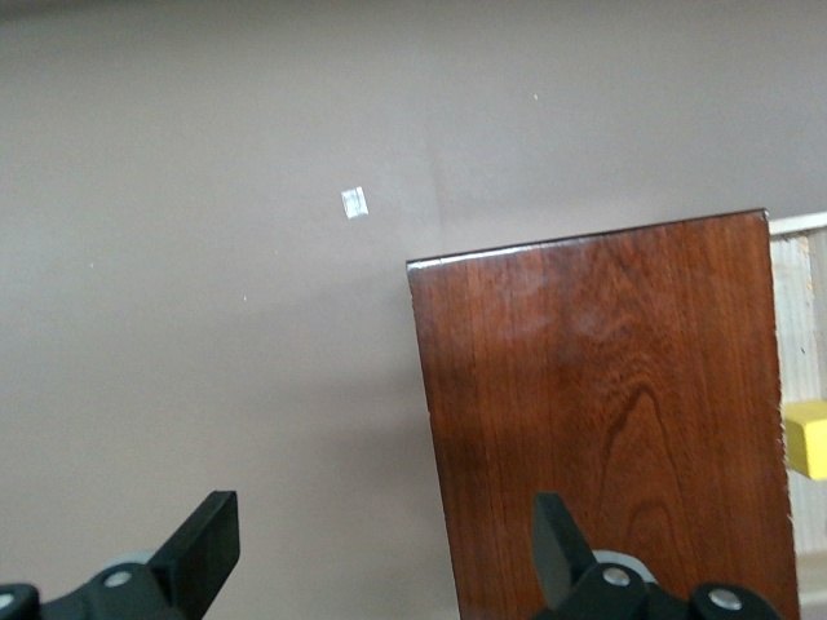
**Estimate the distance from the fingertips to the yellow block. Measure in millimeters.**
422

